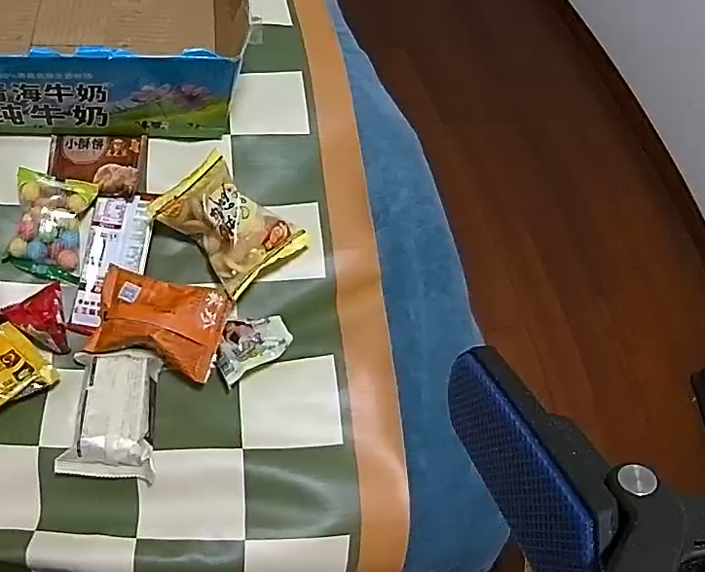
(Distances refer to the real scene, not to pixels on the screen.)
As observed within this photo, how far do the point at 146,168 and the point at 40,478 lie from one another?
284 millimetres

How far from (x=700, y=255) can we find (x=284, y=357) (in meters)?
1.665

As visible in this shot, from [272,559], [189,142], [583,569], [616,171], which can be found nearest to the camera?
[583,569]

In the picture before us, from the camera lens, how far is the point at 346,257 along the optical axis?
0.523 m

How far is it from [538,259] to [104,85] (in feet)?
4.177

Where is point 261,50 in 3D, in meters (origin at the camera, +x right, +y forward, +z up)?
(-0.089, 0.581, 0.242)

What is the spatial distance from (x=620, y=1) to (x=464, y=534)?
1807 millimetres

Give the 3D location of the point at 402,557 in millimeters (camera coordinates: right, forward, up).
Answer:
(50, 445, -216)

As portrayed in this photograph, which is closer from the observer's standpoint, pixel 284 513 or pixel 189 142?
pixel 284 513

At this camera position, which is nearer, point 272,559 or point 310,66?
point 272,559

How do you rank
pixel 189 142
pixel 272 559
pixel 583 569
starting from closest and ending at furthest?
pixel 583 569
pixel 272 559
pixel 189 142

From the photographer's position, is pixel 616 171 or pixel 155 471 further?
pixel 616 171

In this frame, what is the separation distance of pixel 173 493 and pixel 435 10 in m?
1.782

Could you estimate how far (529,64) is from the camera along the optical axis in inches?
70.99

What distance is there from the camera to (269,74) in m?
0.569

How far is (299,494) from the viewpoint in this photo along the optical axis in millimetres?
437

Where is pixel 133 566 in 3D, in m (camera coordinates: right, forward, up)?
(-0.145, 0.389, -0.214)

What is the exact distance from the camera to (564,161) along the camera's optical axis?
1665 mm

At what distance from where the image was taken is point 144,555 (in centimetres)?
39.3

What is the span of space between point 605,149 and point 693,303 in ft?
1.795

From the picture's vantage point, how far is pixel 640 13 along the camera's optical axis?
162.4cm

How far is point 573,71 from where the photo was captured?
1844 millimetres

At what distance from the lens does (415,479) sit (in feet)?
1.527
